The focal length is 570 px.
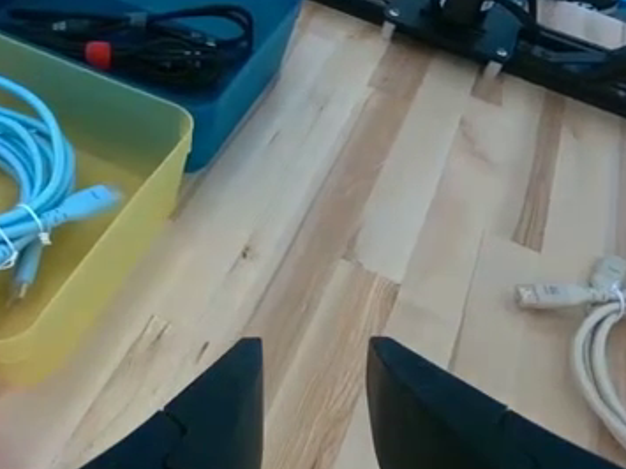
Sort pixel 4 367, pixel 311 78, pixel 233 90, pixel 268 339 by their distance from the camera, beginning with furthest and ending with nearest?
pixel 311 78 → pixel 233 90 → pixel 268 339 → pixel 4 367

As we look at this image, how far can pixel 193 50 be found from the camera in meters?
0.47

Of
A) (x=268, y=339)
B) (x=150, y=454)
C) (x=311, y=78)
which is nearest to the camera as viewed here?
(x=150, y=454)

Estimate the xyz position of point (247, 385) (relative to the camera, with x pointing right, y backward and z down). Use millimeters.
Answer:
(-10, -82, 22)

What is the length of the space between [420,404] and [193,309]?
0.28 m

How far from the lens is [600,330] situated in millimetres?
380

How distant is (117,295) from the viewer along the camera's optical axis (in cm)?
34.0

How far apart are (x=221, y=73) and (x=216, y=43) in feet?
0.15

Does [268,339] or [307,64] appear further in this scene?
[307,64]

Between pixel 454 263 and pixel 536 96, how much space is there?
0.797 feet

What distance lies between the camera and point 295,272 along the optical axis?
14.90 inches

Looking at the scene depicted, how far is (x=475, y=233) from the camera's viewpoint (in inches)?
17.10

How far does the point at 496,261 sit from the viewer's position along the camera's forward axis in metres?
0.42

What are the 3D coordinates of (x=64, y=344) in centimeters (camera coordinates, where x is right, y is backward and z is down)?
(-13.5, -29.7, 6.0)

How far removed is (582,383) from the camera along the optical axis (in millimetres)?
359

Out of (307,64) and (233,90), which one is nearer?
(233,90)

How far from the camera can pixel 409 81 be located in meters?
0.54

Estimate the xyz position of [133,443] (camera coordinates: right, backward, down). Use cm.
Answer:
(-2.1, -6.3, 2.4)

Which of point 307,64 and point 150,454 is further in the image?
point 307,64

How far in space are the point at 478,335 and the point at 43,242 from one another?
0.901ft

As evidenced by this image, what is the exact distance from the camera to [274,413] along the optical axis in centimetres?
31.3

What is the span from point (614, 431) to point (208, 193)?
29.8cm

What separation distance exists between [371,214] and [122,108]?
7.41 inches
